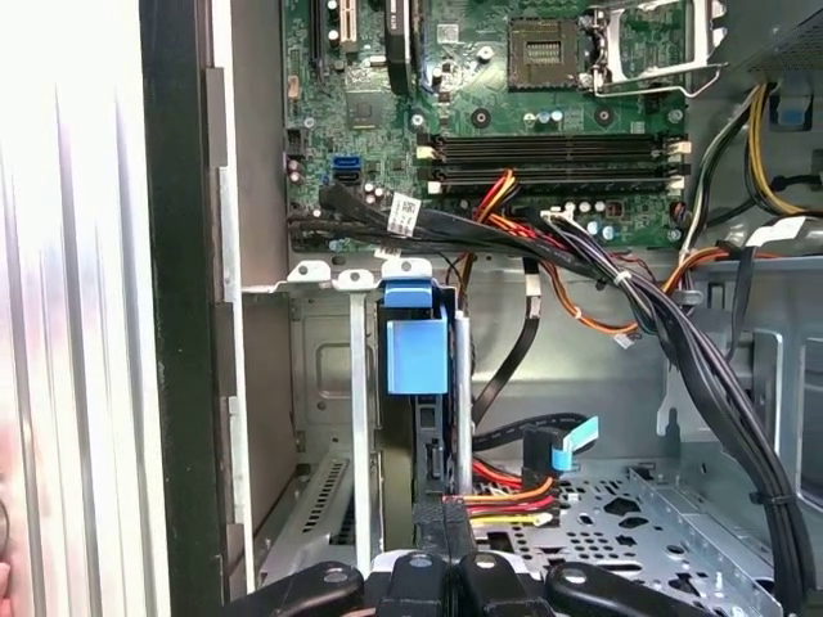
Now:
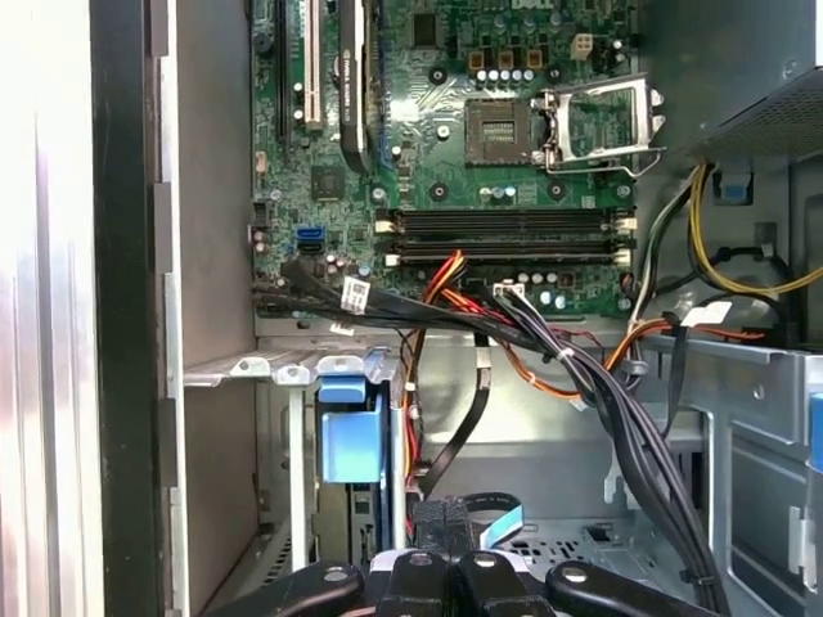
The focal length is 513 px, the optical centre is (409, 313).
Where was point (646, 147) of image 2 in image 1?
[704, 63]
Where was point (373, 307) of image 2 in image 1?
[423, 228]
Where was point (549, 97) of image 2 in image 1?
[598, 13]
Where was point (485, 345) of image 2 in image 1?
[535, 272]
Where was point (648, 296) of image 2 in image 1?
[700, 226]
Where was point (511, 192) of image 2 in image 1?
[557, 116]
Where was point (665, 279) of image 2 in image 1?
[716, 210]
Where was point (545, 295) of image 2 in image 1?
[592, 225]
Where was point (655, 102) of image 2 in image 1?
[716, 13]
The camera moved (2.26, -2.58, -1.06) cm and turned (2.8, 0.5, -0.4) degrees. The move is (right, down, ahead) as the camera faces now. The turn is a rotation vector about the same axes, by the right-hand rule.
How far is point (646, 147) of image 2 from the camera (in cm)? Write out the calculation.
Same point in image 1: (704, 63)
Lens distortion: small
With the camera's turn undone = (704, 63) rotated by (-2.8, -0.5, 0.4) degrees = (693, 96)
Shift in y = 96 - 147 = -51 px
Pixels from centre = 96 - 313 = -217 px
Depth = (focal length · move down - pixels from centre · move ahead) / shift = (513 · (-2.58) - (-217) · (-1.06)) / (-51) = (-1323.54 - 230.02) / (-51) = -1553.56 / (-51) = 30.5 cm
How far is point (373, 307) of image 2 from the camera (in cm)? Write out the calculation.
Same point in image 1: (423, 228)
Lens distortion: small
With the camera's turn undone = (423, 228) rotated by (-2.8, -0.5, 0.4) degrees = (419, 254)
Shift in y = 254 - 307 = -53 px
Pixels from centre = 254 - 313 = -59 px
Depth = (focal length · move down - pixels from centre · move ahead) / shift = (513 · (-2.58) - (-59) · (-1.06)) / (-53) = (-1323.54 - 62.54) / (-53) = -1386.08 / (-53) = 26.2 cm
